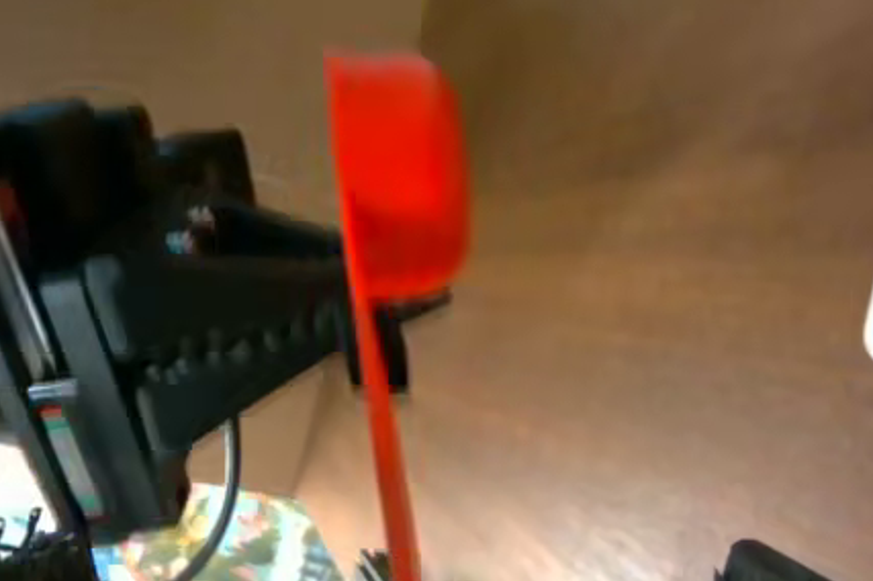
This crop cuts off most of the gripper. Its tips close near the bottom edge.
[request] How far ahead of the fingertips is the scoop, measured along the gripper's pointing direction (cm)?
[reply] 7 cm
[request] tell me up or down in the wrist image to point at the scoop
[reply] up
